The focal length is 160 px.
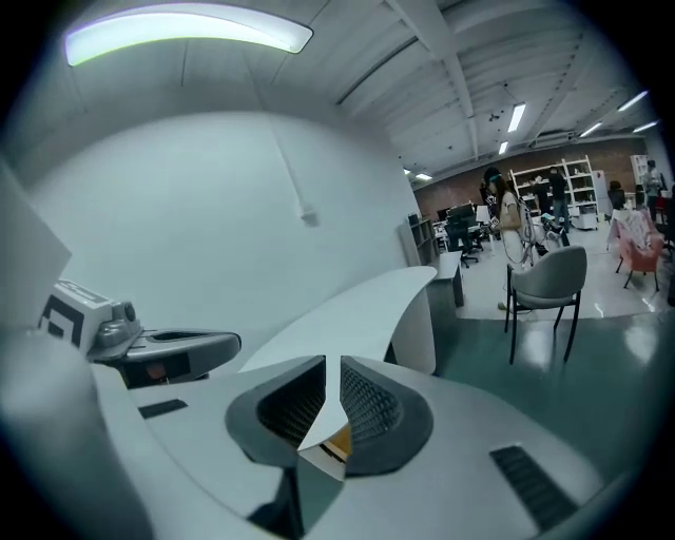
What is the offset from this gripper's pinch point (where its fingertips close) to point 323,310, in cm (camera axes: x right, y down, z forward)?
(-5.3, 13.0, 75.7)

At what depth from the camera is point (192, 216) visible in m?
0.57

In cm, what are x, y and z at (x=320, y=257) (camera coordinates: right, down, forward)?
(-8.9, -12.2, 99.9)

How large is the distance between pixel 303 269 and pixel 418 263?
4.158 feet

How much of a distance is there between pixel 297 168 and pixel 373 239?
826 mm

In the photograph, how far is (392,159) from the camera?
5.991ft

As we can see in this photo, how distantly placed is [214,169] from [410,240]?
5.593 ft

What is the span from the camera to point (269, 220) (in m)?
0.81

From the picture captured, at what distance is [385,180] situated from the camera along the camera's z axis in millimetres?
1601

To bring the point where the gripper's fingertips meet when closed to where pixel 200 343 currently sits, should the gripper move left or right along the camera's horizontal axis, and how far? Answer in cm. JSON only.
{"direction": "left", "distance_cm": 10.3}

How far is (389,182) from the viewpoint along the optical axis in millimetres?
1664

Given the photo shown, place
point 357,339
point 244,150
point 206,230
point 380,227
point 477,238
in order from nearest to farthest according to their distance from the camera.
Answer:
point 357,339, point 206,230, point 244,150, point 380,227, point 477,238

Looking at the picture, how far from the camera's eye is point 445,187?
416.2 cm

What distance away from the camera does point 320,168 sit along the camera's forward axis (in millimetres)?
1049

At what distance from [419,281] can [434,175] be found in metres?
5.55

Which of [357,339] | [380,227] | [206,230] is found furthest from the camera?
[380,227]

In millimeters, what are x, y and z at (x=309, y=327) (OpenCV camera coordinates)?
(-114, 232, 715)

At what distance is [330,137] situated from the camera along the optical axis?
45.10 inches

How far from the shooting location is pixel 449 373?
88.3 cm

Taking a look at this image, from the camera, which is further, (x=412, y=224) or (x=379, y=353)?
(x=412, y=224)

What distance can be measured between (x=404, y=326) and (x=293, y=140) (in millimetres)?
1433

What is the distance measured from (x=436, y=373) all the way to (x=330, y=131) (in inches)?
85.74

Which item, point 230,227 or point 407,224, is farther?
point 407,224

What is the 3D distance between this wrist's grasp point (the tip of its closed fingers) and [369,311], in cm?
58.9

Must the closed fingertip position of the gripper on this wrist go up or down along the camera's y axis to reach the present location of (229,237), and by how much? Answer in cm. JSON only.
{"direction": "up", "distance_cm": 24.5}

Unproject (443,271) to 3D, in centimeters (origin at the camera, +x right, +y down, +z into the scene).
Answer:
(117.1, -6.1, 152.0)

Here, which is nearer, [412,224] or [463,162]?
[412,224]
